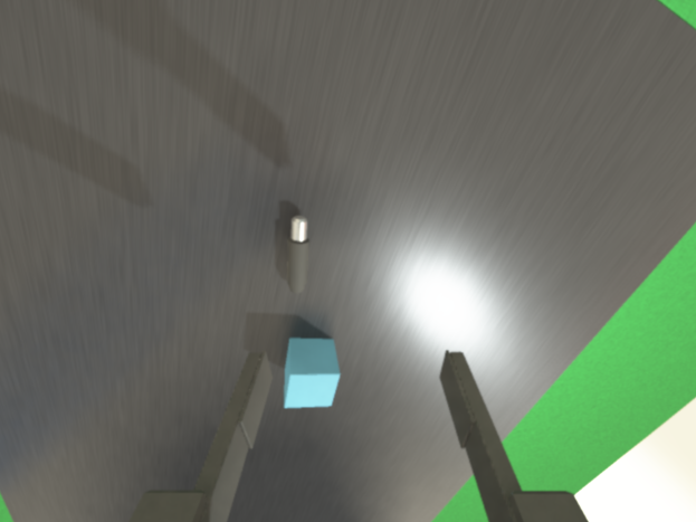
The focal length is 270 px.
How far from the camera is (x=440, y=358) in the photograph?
0.255 metres

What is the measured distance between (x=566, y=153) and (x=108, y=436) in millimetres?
403

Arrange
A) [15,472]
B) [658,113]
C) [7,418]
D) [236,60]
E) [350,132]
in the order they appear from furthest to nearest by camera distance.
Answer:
1. [15,472]
2. [7,418]
3. [658,113]
4. [350,132]
5. [236,60]

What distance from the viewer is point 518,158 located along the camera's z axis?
0.174 meters

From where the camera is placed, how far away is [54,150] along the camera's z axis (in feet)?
0.425

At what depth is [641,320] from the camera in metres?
1.969

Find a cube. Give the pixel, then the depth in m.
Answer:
[311,372], 0.185 m

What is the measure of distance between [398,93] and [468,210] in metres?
0.088

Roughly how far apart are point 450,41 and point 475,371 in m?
0.273

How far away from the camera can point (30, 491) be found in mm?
239

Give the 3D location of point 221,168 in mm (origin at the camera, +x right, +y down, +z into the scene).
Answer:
(-67, -49, 146)

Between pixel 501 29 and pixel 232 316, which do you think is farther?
pixel 232 316

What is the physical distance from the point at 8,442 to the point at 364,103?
35.0 cm

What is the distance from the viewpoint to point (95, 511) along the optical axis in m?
0.270

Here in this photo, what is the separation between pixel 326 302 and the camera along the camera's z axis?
0.200 metres

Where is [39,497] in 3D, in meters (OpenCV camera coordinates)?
(-0.274, 0.211, 0.245)

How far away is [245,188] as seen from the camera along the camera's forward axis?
0.153 meters
